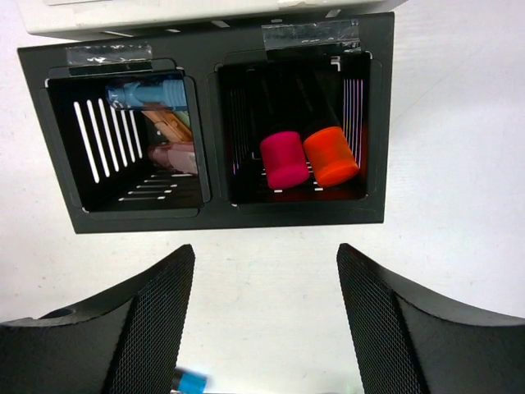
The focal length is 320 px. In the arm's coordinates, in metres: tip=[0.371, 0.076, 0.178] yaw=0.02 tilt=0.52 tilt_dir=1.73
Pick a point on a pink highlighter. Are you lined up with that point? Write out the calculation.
Pink highlighter: at (283, 158)
Going straight down, the gripper lands at: (272, 209)
Gap right in the image ~ 0.005 m
Gap up in the image ~ 0.025 m
Image right, in the arm's axes = (cos(yaw), sin(yaw)) = (cos(0.02), sin(0.02)) = (1.000, 0.020)
Image up, in the arm's axes = (-sin(yaw), cos(yaw)) = (-0.020, 1.000)
Move = gap right * image right + gap up * image up = 0.005 * (1.000, 0.020) + 0.025 * (-0.020, 1.000) = (0.005, 0.025) m
Goal = tip + move = (0.371, 0.076) + (0.005, 0.025) = (0.376, 0.101) m
Length of the move = sqrt(0.005**2 + 0.025**2) = 0.025 m
Lined up (within 0.02 m)? 0.025 >= 0.02, so no
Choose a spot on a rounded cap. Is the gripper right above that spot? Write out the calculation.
Rounded cap: at (334, 166)
Going straight down, the gripper lands at: (272, 209)
Gap right in the image ~ 0.035 m
Gap up in the image ~ 0.021 m
Image right, in the arm's axes = (cos(yaw), sin(yaw)) = (cos(0.02), sin(0.02)) = (1.000, 0.020)
Image up, in the arm's axes = (-sin(yaw), cos(yaw)) = (-0.020, 1.000)
Move = gap right * image right + gap up * image up = 0.035 * (1.000, 0.020) + 0.021 * (-0.020, 1.000) = (0.035, 0.022) m
Goal = tip + move = (0.371, 0.076) + (0.035, 0.022) = (0.406, 0.098) m
Length of the move = sqrt(0.035**2 + 0.022**2) = 0.041 m
Lined up (within 0.02 m)? 0.041 >= 0.02, so no
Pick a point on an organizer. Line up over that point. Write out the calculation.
Organizer: at (113, 189)
Going straight down, the gripper lands at: (272, 209)
Gap right in the image ~ -0.113 m
Gap up in the image ~ -0.002 m
Image right, in the arm's axes = (cos(yaw), sin(yaw)) = (cos(0.02), sin(0.02)) = (1.000, 0.020)
Image up, in the arm's axes = (-sin(yaw), cos(yaw)) = (-0.020, 1.000)
Move = gap right * image right + gap up * image up = -0.113 * (1.000, 0.020) + (-0.002) * (-0.020, 1.000) = (-0.113, -0.004) m
Goal = tip + move = (0.371, 0.076) + (-0.113, -0.004) = (0.258, 0.072) m
Length of the move = sqrt((-0.113)**2 + (-0.004)**2) = 0.113 m
Lined up already (within 0.02 m)? 0.113 >= 0.02, so no
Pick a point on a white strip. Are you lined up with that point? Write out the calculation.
White strip: at (75, 104)
Going straight down, the gripper lands at: (272, 209)
Gap right in the image ~ -0.118 m
Gap up in the image ~ 0.056 m
Image right, in the arm's axes = (cos(yaw), sin(yaw)) = (cos(0.02), sin(0.02)) = (1.000, 0.020)
Image up, in the arm's axes = (-sin(yaw), cos(yaw)) = (-0.020, 1.000)
Move = gap right * image right + gap up * image up = -0.118 * (1.000, 0.020) + 0.056 * (-0.020, 1.000) = (-0.119, 0.054) m
Goal = tip + move = (0.371, 0.076) + (-0.119, 0.054) = (0.252, 0.130) m
Length of the move = sqrt((-0.119)**2 + 0.054**2) = 0.131 m
Lined up (within 0.02 m)? 0.131 >= 0.02, so no
